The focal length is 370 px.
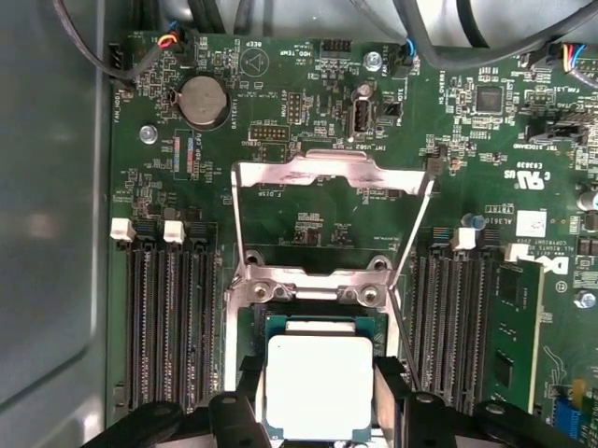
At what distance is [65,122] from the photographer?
13.4 cm

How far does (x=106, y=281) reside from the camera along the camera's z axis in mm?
162

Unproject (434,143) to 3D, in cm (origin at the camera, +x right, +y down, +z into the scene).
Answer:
(6.0, -3.8, 16.3)

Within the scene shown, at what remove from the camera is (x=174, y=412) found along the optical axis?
3.90 inches

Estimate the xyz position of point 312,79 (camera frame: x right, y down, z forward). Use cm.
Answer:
(0.6, -6.5, 16.1)

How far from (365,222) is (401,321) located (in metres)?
0.047

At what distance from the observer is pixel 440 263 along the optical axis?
161 millimetres

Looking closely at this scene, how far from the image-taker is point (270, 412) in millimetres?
147

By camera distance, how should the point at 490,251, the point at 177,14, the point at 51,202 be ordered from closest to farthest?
the point at 51,202 → the point at 490,251 → the point at 177,14

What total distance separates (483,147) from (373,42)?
0.067 meters

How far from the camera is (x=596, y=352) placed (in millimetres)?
168

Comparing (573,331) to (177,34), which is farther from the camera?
(573,331)

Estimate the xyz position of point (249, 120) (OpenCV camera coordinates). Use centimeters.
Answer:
(-2.2, -4.7, 16.1)

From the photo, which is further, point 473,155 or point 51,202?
point 473,155

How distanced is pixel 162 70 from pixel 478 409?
17.2 centimetres

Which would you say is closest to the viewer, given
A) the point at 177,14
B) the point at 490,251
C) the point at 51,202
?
the point at 51,202

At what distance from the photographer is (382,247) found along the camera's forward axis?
16.5 cm

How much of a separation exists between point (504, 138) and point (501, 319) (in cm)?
7.9

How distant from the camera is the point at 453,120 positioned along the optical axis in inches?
6.41

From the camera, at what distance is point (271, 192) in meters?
0.163

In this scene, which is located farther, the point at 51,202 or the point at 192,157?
the point at 192,157

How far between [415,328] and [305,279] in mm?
55

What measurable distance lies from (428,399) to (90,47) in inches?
6.97
